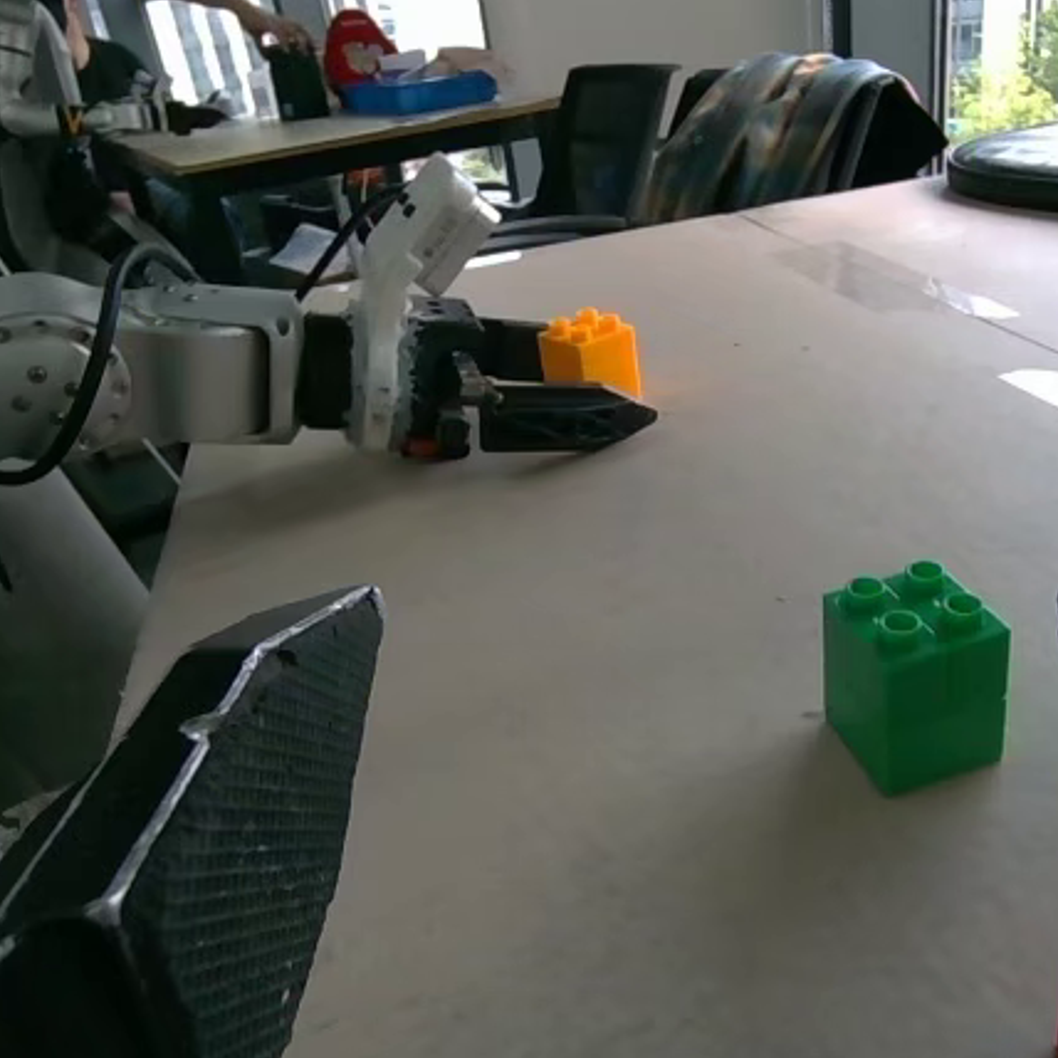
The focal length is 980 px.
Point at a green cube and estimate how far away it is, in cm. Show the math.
Position in the image: (920, 673)
Endpoints: (821, 678), (1007, 678)
Apparent size = 1007 - 821 = 186 px
Actual size ~ 4.3 cm
Distance from the camera = focal length * actual size / apparent size = 980 * 4.3 / 186 = 22.7 cm
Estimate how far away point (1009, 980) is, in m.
0.179
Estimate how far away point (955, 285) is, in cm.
55.9
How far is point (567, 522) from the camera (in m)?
0.359
